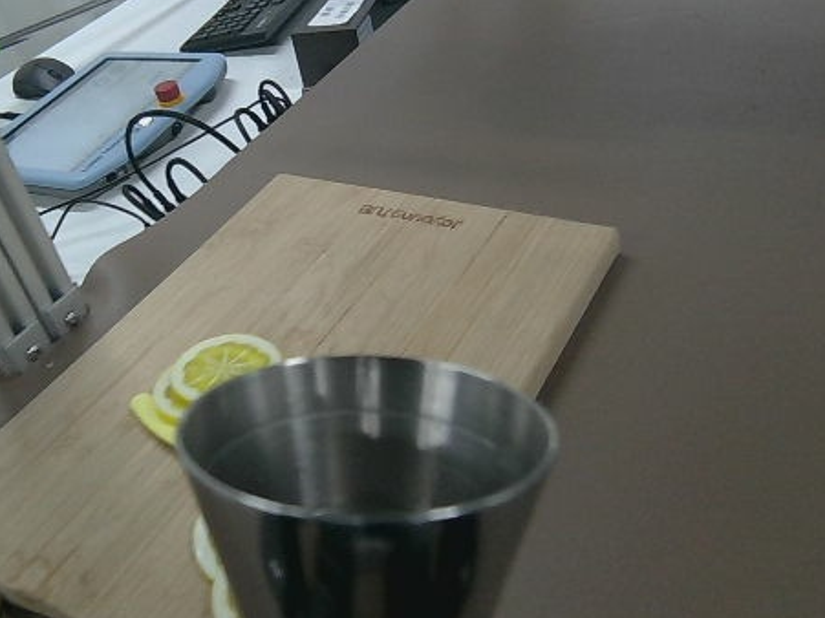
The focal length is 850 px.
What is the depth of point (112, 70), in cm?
110.5
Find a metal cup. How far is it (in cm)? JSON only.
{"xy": [366, 487], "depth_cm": 12.7}
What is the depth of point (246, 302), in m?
0.490
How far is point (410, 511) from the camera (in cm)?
12.7
